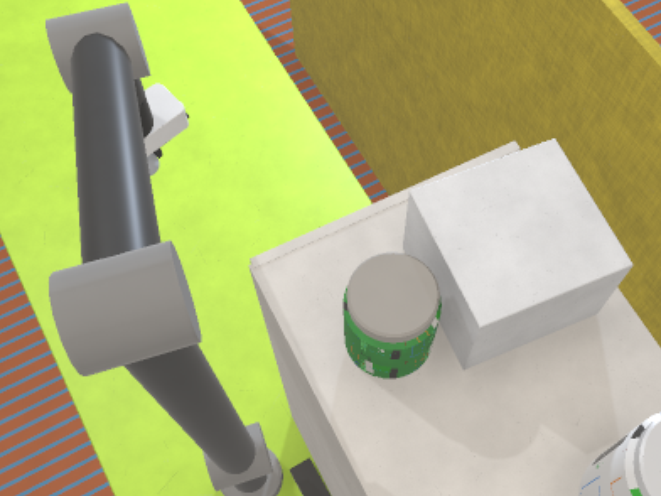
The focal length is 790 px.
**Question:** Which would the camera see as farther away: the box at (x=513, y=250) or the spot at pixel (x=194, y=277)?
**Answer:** It would be the spot at pixel (x=194, y=277).

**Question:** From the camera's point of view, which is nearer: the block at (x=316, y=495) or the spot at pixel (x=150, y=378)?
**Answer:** Pretty sure it's the spot at pixel (x=150, y=378).

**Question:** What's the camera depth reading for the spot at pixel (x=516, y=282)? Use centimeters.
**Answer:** Its depth is about 56.5 cm.

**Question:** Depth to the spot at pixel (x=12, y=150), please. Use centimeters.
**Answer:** It's 135.7 cm away.

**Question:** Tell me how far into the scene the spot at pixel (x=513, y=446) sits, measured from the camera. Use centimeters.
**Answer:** That's 60.8 cm.

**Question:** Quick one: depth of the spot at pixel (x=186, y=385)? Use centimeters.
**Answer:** Looks like 58.1 cm.

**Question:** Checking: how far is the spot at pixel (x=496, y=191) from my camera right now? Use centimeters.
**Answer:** Close to 60.1 cm.

